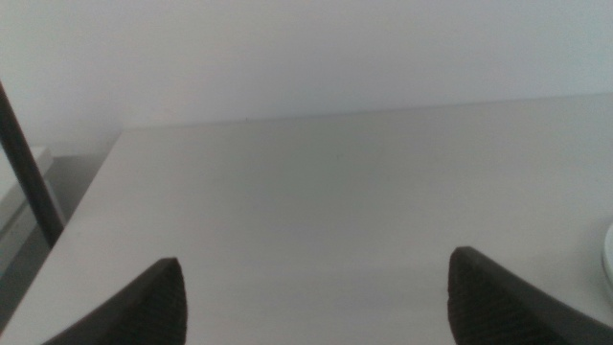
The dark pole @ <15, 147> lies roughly 37.2 centimetres from the fingertips.
